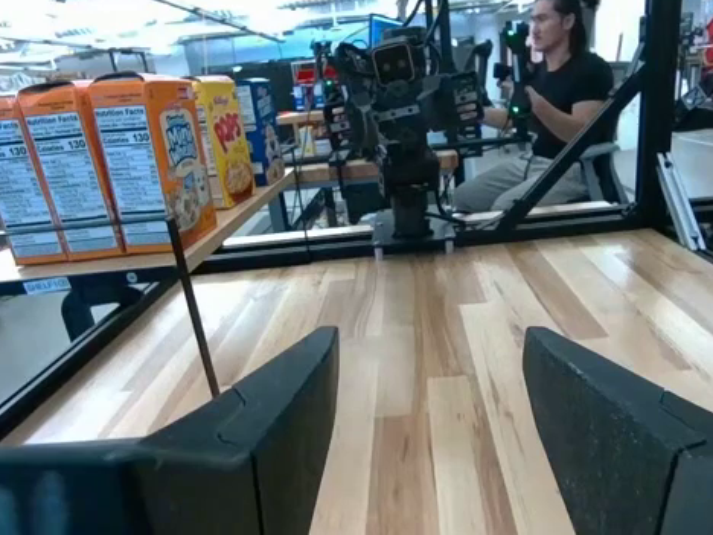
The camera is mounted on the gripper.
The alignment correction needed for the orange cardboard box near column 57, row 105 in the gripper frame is 235 mm to the left and 44 mm up.
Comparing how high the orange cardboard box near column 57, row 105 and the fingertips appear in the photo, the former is higher.
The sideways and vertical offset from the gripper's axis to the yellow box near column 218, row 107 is 183 mm to the left and 36 mm up.
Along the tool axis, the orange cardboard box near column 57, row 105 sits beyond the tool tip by 244 mm.
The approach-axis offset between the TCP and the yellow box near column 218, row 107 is 409 mm.
